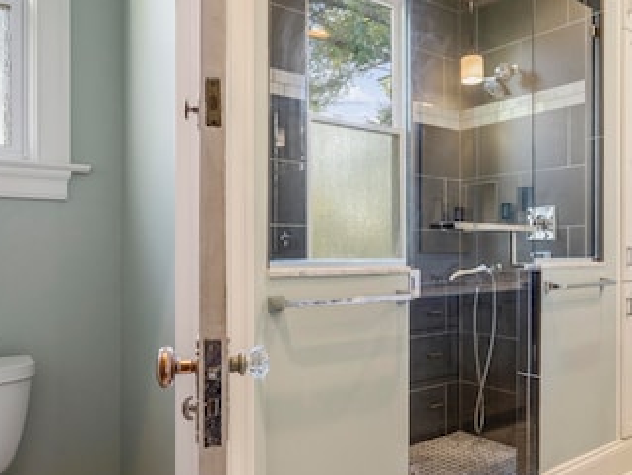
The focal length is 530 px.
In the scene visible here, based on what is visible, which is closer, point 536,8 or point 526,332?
point 526,332

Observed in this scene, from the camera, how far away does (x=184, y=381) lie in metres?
1.27

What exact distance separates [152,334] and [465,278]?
161 cm

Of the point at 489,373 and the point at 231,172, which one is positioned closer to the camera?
the point at 231,172

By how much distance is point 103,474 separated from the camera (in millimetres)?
2094

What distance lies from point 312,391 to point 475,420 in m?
1.54

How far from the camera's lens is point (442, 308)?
271cm

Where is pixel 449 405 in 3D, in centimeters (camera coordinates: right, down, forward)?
(75, 93, 281)

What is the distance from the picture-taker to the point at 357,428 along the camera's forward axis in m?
1.61

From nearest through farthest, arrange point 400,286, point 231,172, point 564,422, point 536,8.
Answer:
point 231,172
point 400,286
point 564,422
point 536,8

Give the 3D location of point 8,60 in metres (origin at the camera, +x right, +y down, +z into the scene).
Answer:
(-1.09, -0.64, 2.16)

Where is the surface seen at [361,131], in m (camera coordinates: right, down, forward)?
(0.19, -0.41, 2.06)

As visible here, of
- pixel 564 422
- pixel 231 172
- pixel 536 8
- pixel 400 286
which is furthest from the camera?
pixel 536 8

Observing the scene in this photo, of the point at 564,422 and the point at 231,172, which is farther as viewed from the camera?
the point at 564,422

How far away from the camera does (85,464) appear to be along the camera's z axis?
2.07 meters

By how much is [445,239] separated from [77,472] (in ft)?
6.40

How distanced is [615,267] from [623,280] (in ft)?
0.35

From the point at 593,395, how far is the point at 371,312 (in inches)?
57.4

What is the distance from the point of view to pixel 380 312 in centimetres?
167

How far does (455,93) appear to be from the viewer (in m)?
2.82

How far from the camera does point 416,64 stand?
8.40ft

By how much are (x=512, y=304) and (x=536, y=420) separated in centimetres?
53

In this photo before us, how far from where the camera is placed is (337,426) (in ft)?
5.14
